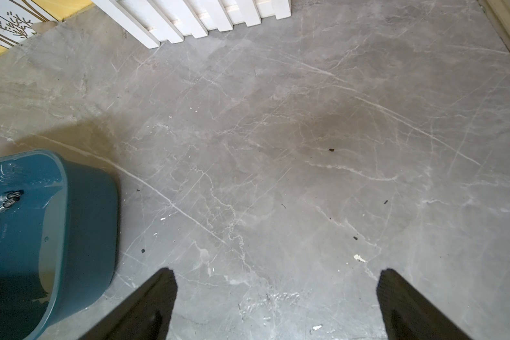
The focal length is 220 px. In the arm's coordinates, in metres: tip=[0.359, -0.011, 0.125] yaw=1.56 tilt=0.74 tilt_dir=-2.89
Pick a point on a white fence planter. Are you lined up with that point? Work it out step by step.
White fence planter: at (170, 0)
Where the gripper would land if lowered straight down: (303, 244)
Gap right in the picture ≈ -0.134 m
Gap up in the picture ≈ 0.236 m
Picture right, in the arm's axes = (cos(yaw), sin(yaw)) = (cos(1.56), sin(1.56)) = (0.011, 1.000)
Picture up, in the arm's axes = (-sin(yaw), cos(yaw)) = (-1.000, 0.011)
Move = gap right · picture right + gap up · picture up = -0.134 · (0.011, 1.000) + 0.236 · (-1.000, 0.011) = (-0.237, -0.131) m
New position = tip + move = (0.359, -0.011) + (-0.237, -0.131) = (0.122, -0.142) m
Length of the move = √((-0.237)² + (-0.131)²) = 0.271 m
Lined up (within 0.02 m)? 0.271 ≥ 0.02, so no
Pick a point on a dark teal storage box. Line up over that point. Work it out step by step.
Dark teal storage box: at (43, 273)
Where the gripper would land if lowered straight down: (303, 244)
Gap right in the picture ≈ -0.320 m
Gap up in the picture ≈ -0.043 m
Picture right, in the arm's axes = (cos(yaw), sin(yaw)) = (cos(1.56), sin(1.56)) = (0.011, 1.000)
Picture up, in the arm's axes = (-sin(yaw), cos(yaw)) = (-1.000, 0.011)
Move = gap right · picture right + gap up · picture up = -0.320 · (0.011, 1.000) + (-0.043) · (-1.000, 0.011) = (0.039, -0.320) m
New position = tip + move = (0.359, -0.011) + (0.039, -0.320) = (0.398, -0.331) m
Length of the move = √(0.039² + (-0.320)²) = 0.322 m
Lined up already (within 0.02 m)? 0.322 ≥ 0.02, so no
